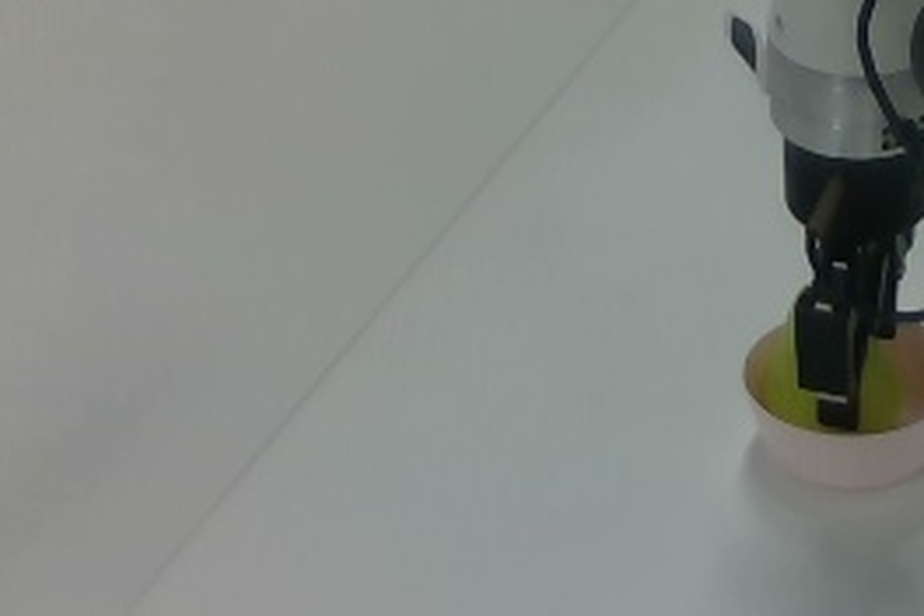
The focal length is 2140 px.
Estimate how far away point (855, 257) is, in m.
1.028
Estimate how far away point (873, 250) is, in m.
1.051
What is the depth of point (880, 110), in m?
0.962
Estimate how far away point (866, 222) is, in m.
1.012
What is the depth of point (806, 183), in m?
1.011
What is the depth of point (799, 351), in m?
1.035
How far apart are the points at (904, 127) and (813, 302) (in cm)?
9.9
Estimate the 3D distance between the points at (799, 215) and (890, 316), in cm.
13.5
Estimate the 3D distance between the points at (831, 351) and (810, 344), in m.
0.011
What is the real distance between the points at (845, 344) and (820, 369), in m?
0.034
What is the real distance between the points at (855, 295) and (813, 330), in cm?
3.4
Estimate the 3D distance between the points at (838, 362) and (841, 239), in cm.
6.0
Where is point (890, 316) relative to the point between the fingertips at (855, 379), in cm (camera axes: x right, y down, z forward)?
2.0, -3.4, 1.3
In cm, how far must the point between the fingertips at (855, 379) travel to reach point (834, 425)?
5.0
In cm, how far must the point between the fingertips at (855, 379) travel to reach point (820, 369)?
7.6
